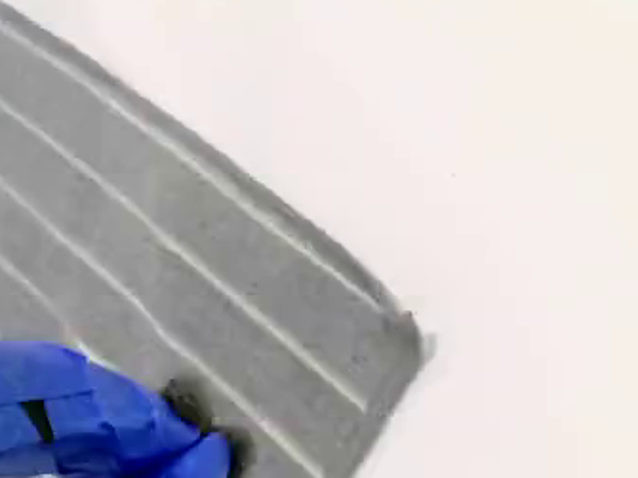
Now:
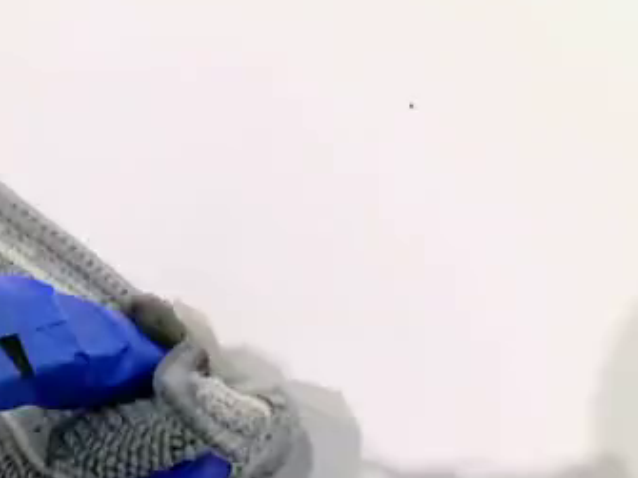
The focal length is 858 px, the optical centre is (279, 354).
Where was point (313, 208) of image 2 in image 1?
[417, 275]
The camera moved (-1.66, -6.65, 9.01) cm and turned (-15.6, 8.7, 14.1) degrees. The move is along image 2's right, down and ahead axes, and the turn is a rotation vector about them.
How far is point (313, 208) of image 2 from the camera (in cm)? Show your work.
Match in image 1: (417, 275)
Lens distortion: small
With the camera's turn undone = (417, 275) rotated by (15.6, -8.7, -14.1) degrees = (236, 14)
Shift in y = 14 - 208 = -194 px
Pixels from centre = 14 - 354 = -340 px
Depth = (focal length * move down - pixels from centre * move ahead) / shift = (858 * (-6.65) - (-340) * 9.01) / (-194) = (-5705.7 - (-3063.4)) / (-194) = -2642.3 / (-194) = 13.6 cm
